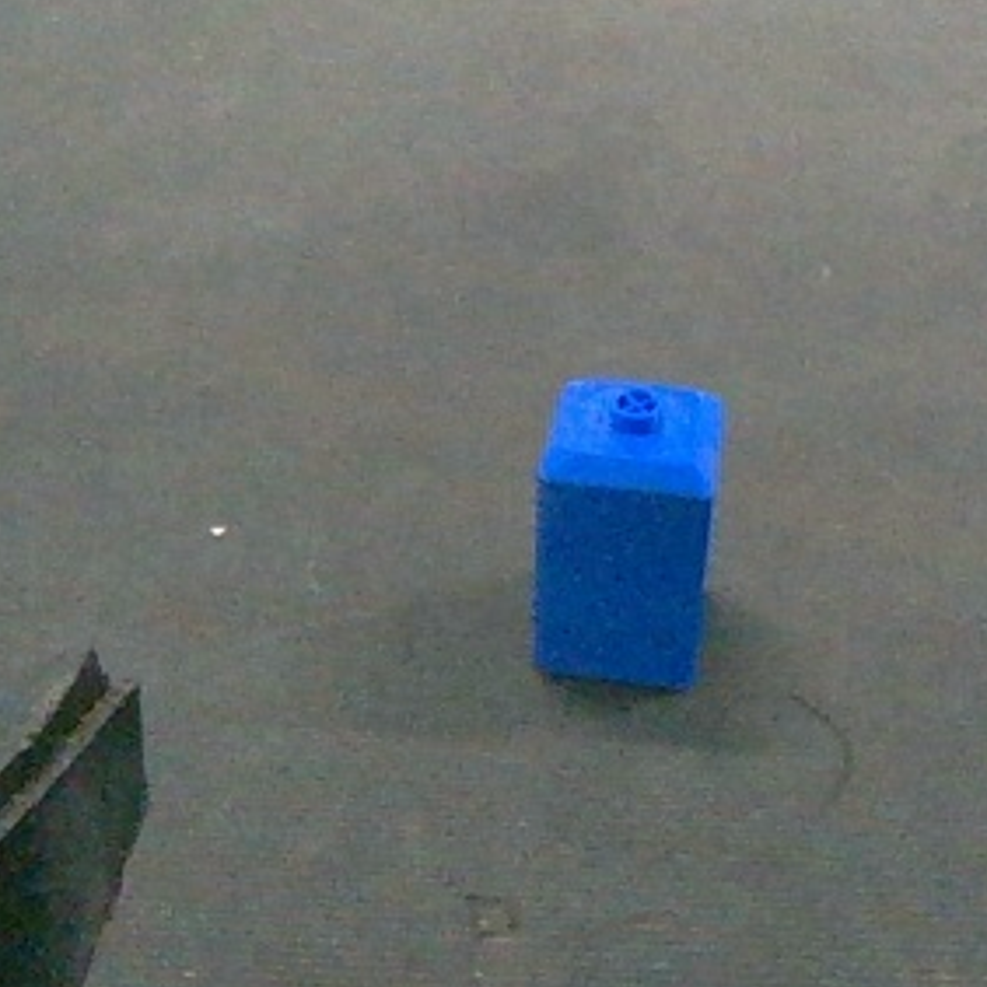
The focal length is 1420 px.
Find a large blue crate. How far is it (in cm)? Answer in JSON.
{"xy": [631, 456], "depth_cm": 35.3}
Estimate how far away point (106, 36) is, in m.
0.832
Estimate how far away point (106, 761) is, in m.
0.095
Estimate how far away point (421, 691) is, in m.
0.379
